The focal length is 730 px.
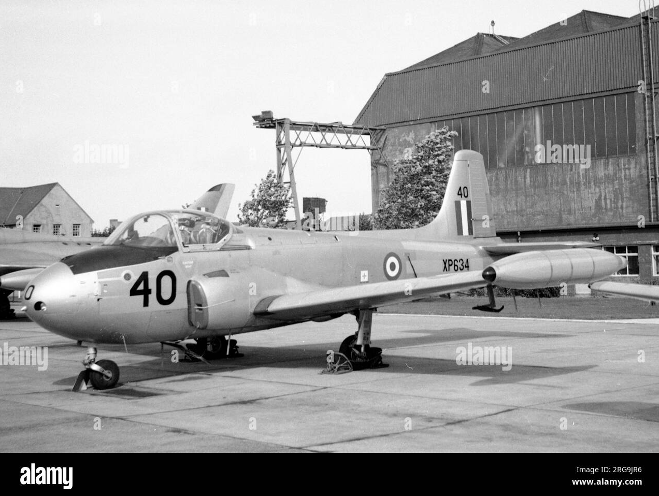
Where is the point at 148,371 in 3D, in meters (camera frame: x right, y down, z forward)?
(-3.35, 2.30, 13.61)

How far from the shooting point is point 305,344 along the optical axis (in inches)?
704

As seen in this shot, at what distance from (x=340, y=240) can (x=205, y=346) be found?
3615 millimetres

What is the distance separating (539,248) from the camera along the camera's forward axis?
15.9m

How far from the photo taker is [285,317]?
12731mm

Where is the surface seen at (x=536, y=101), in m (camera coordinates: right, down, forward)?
(15.89, -11.23, 56.00)

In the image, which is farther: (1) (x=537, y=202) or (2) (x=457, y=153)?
(1) (x=537, y=202)

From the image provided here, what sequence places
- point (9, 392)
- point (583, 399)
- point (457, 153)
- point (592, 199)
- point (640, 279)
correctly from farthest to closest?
1. point (592, 199)
2. point (640, 279)
3. point (457, 153)
4. point (9, 392)
5. point (583, 399)

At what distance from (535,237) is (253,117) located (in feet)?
72.1

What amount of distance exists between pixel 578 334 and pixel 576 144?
39.3 m

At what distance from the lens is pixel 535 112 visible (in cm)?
5610

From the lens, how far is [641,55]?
51.5 metres

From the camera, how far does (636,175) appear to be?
5147 cm

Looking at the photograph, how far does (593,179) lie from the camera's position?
5317 centimetres

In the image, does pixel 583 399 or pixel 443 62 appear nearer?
pixel 583 399

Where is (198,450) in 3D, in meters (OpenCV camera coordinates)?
(-1.31, 2.02, 7.32)

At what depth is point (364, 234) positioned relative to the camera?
15646 mm

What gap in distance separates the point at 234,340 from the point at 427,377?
199 inches

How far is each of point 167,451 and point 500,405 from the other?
4.42 metres

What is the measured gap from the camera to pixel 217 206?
20.3 meters

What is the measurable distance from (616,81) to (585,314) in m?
33.9

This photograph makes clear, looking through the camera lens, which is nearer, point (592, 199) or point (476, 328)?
point (476, 328)

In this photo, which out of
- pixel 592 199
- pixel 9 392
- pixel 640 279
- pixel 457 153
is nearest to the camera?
pixel 9 392
